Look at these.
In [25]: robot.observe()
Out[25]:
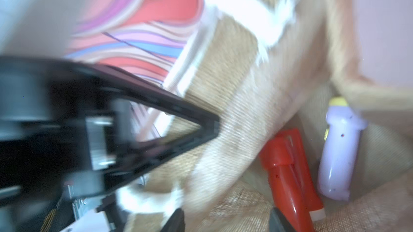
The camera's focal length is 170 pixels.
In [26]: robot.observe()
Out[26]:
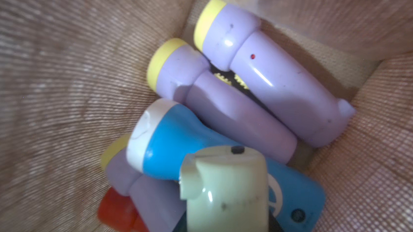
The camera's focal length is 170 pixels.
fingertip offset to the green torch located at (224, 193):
left 0.001 m / up 0.034 m / back 0.014 m
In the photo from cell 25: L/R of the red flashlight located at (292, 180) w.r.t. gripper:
right
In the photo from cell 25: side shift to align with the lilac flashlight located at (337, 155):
right 0.141 m
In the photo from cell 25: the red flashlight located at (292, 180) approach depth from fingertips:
0.091 m
